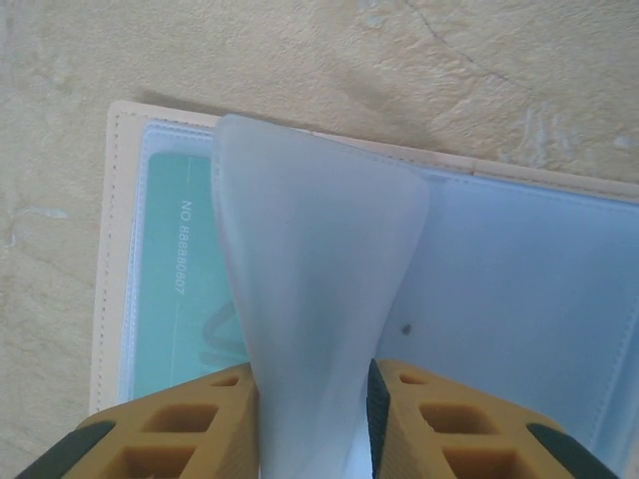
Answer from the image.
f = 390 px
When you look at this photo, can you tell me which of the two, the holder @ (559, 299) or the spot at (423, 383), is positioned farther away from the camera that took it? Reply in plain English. My answer is the holder @ (559, 299).
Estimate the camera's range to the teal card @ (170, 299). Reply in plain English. 12.1 centimeters.
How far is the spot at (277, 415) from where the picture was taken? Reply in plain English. Depth: 8.8 centimeters.
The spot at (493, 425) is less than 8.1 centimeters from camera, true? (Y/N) Y
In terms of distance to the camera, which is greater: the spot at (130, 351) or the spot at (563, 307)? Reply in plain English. The spot at (130, 351).
